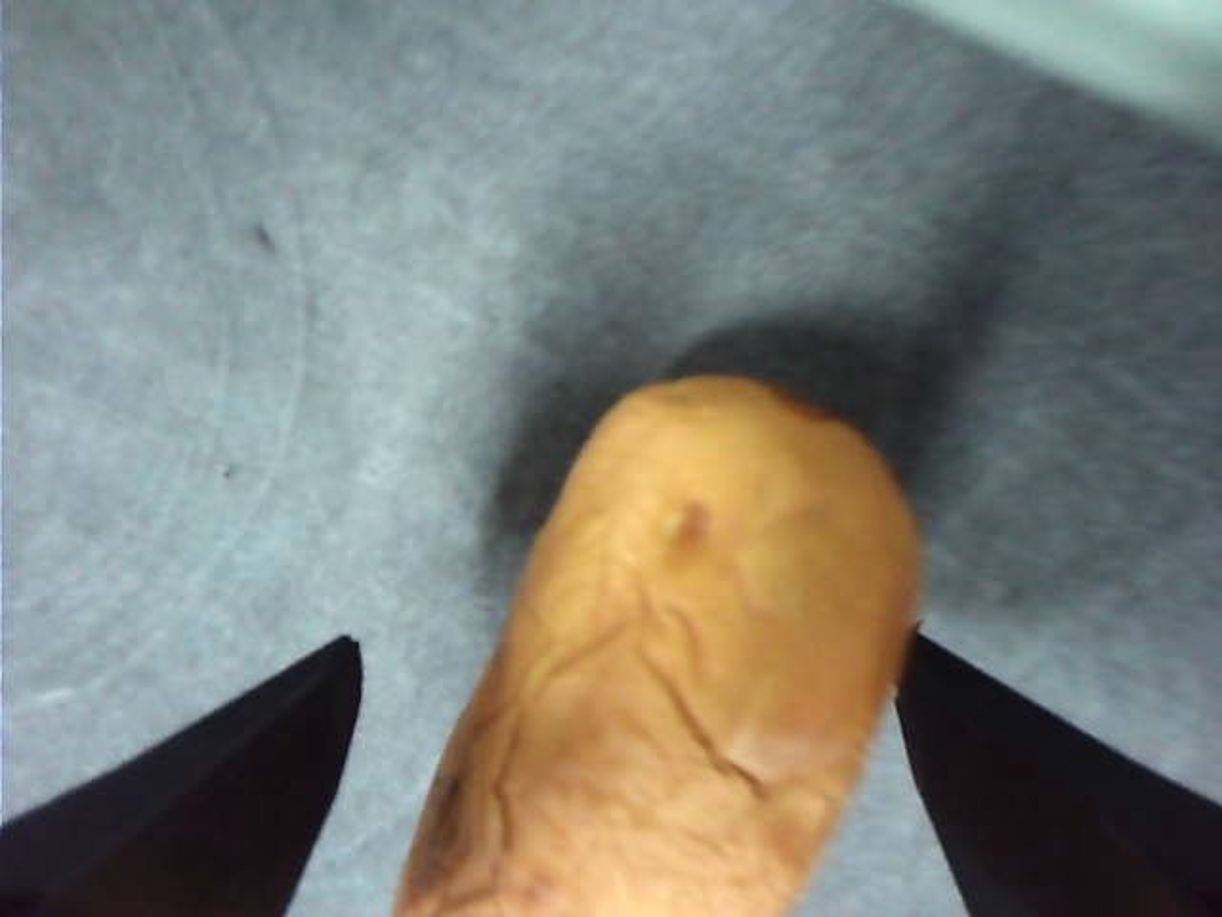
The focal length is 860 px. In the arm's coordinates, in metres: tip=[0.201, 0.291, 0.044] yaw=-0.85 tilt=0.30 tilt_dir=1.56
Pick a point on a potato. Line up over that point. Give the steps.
Potato: at (655, 753)
Where the gripper would land: (633, 662)
Offset right in the image ≈ 0.008 m
Offset up in the image ≈ 0.002 m
Image right, in the arm's axes = (cos(yaw), sin(yaw)) = (cos(-0.85), sin(-0.85)) = (0.660, -0.751)
Image up, in the arm's axes = (-sin(yaw), cos(yaw)) = (0.751, 0.660)
Move = offset right × image right + offset up × image up = 0.008 × (0.660, -0.751) + 0.002 × (0.751, 0.660) = (0.007, -0.005) m
Target = tip + move = (0.201, 0.291) + (0.007, -0.005) = (0.208, 0.286) m
Length of the move = √(0.007² + (-0.005)²) = 0.009 m
Lined up already (within 0.02 m)? 0.009 < 0.02, so yes
